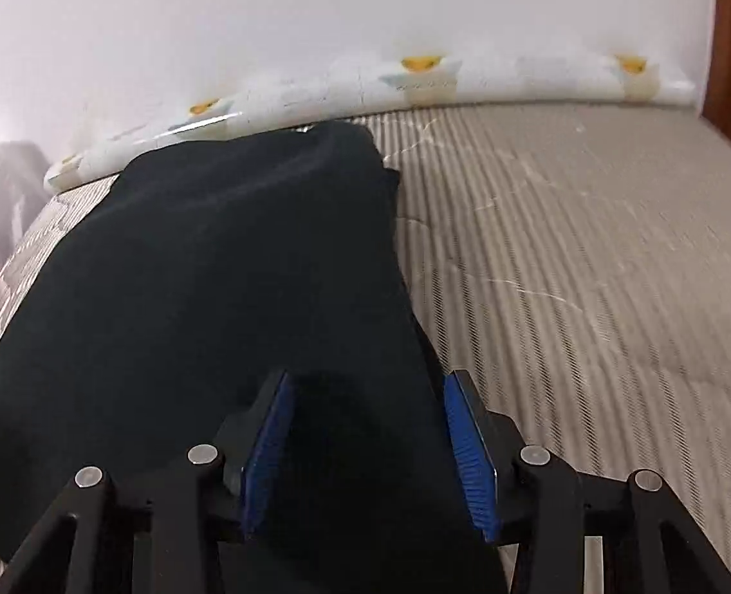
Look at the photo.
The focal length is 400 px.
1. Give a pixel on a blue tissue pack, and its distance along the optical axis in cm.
This image doesn't seem to have a blue tissue pack in it.
2. Need depth of the surface at (x=458, y=542) from the camera.
10.1 cm
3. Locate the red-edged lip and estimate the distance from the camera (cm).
No red-edged lip in view, so I can't say.
4. Hey, which is nearer the camera, the surface at (x=251, y=224) or the surface at (x=339, y=407)?
The surface at (x=339, y=407)
